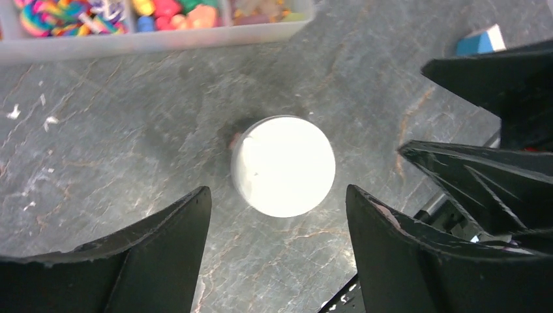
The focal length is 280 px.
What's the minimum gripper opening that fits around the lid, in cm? Approximately 8.8 centimetres.
